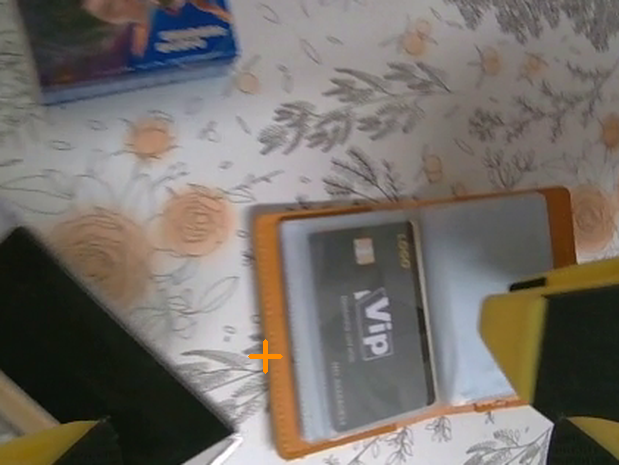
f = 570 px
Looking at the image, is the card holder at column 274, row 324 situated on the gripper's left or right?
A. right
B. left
B
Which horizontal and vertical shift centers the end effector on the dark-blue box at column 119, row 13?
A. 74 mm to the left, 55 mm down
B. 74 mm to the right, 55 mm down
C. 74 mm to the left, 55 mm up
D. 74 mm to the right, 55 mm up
C
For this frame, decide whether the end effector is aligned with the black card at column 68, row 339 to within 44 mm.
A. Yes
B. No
B
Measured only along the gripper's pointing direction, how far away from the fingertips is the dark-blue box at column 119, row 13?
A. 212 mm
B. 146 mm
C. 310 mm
B
